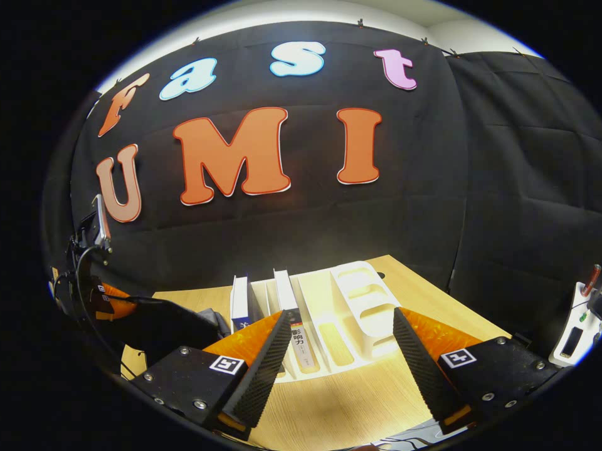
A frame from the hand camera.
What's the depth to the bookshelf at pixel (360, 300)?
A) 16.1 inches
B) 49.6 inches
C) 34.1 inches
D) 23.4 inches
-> A
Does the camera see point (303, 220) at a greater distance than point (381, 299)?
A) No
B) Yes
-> B
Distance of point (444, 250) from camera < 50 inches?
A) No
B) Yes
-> B
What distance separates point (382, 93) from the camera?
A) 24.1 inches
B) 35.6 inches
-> A
